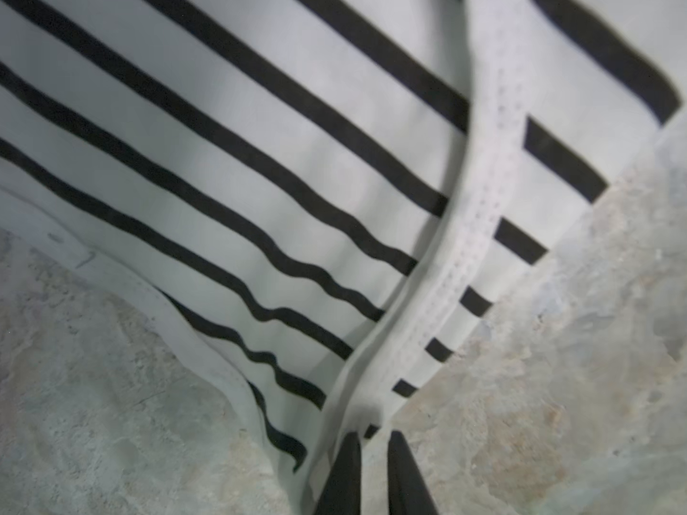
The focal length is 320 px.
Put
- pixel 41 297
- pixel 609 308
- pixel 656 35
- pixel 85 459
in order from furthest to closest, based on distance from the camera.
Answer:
pixel 85 459 → pixel 41 297 → pixel 609 308 → pixel 656 35

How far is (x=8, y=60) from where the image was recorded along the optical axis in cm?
8.5

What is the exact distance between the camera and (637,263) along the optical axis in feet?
0.276

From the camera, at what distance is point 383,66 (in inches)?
2.72

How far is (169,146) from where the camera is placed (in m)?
0.087

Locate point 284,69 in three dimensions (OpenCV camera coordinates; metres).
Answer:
(-0.013, -0.039, 0.074)

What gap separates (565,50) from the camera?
5.9 cm

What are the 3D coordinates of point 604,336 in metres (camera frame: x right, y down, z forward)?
(0.083, 0.023, 0.095)

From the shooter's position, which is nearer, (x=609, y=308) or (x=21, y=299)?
(x=609, y=308)

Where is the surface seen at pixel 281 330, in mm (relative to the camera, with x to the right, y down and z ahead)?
(-19, 22, 105)

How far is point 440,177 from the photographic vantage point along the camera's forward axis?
75 mm

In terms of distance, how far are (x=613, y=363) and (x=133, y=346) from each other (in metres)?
0.164

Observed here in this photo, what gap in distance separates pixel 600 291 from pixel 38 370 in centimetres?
19.7

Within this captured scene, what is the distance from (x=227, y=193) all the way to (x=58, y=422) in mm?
129

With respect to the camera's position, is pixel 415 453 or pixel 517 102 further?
pixel 415 453

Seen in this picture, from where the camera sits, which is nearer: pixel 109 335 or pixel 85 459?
pixel 109 335

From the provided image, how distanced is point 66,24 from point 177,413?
0.119 metres

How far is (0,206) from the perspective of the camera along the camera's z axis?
0.100 meters

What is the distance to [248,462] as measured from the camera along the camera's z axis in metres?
0.140

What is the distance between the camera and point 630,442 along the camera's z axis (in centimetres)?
11.1

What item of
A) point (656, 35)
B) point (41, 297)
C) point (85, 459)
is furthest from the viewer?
point (85, 459)

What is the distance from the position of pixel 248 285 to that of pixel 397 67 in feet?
0.227

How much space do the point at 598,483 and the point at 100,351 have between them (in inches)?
7.85
